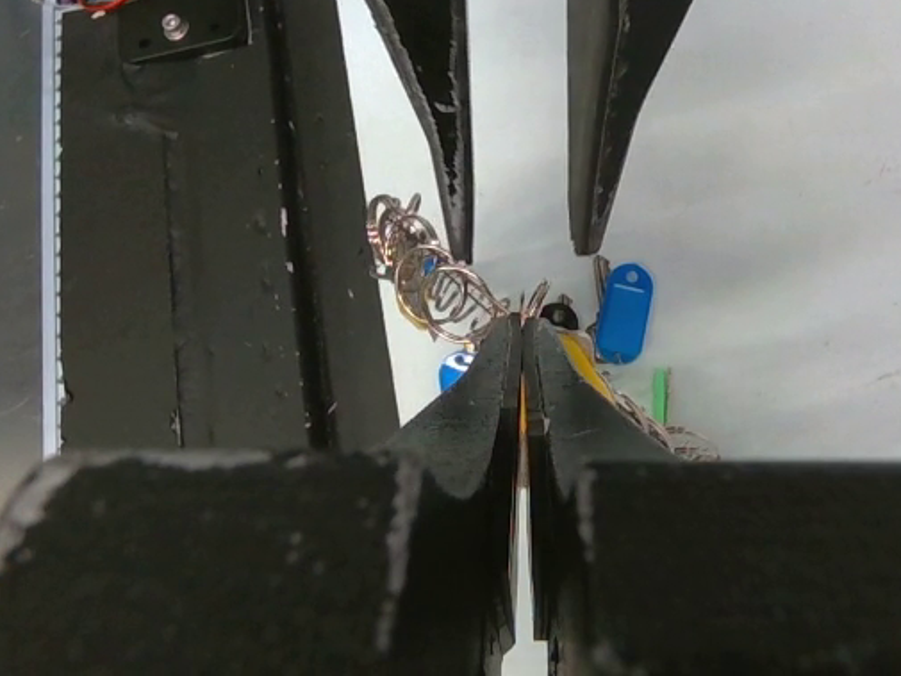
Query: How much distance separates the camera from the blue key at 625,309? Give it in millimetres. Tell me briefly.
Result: From the lens, the blue key at 625,309 is about 329 mm away.
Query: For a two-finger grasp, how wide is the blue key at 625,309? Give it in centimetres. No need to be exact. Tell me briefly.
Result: The span of the blue key at 625,309 from edge to edge is 2 cm.
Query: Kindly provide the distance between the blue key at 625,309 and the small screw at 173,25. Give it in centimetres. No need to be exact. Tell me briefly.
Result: Between the blue key at 625,309 and the small screw at 173,25, the distance is 29 cm.
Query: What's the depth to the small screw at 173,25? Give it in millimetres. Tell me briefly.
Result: In camera coordinates, the small screw at 173,25 has a depth of 386 mm.
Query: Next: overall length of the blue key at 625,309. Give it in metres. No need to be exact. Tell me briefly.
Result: From one end to the other, the blue key at 625,309 is roughly 0.05 m.
